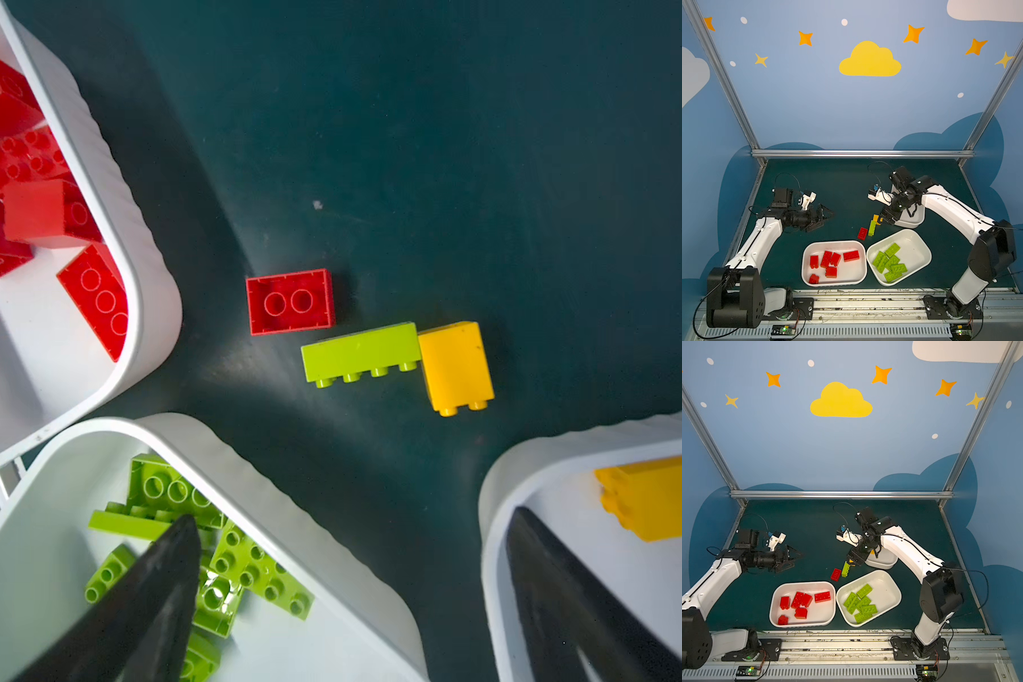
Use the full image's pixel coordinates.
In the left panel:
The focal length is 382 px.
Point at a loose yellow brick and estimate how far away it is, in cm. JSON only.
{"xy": [456, 366], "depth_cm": 19.9}
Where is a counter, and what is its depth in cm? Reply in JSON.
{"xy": [565, 176], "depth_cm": 22.2}
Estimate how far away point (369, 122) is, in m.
0.236
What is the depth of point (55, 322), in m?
0.261
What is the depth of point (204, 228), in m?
0.249
